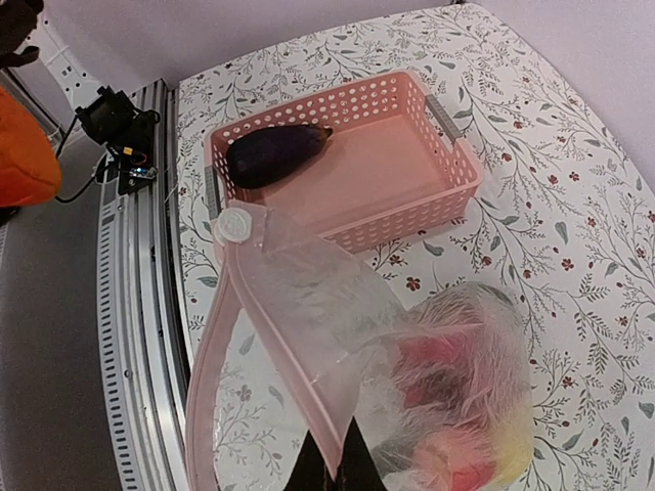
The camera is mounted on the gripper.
Operator: Depth reading at the point at x=87, y=128? I need it in metres. Number only.
Robot: 0.429
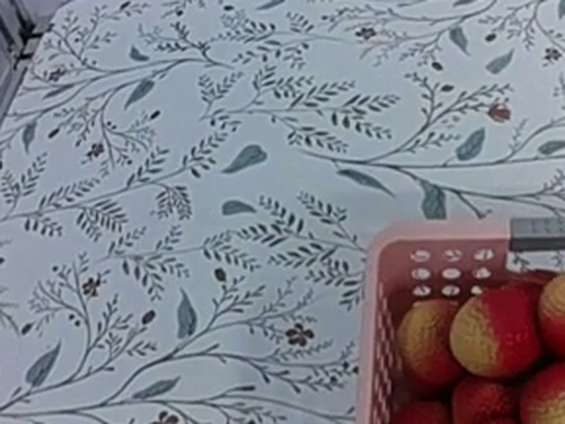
Operator: Depth reading at the point at x=528, y=14? I need it in metres. Number only.
Robot: 0.481
